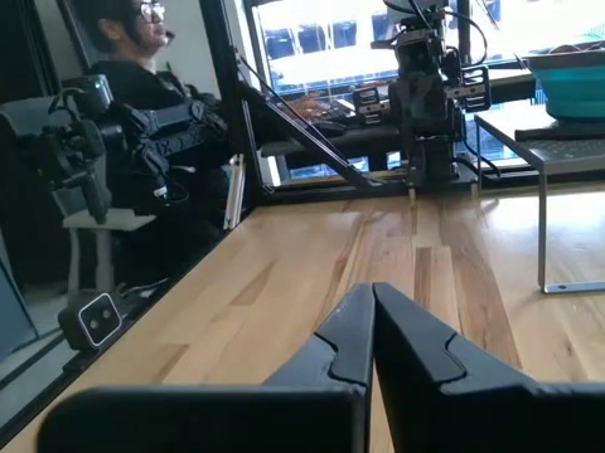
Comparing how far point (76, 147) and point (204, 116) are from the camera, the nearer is point (76, 147).
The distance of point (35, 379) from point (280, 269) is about 184.0 centimeters.
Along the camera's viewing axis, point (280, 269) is 54.8 centimeters out.
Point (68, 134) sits 73.2 centimeters from the camera.
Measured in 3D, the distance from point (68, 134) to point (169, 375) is 53.1 centimeters.
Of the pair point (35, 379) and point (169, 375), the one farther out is point (35, 379).
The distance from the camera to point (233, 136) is 78.1 centimeters.
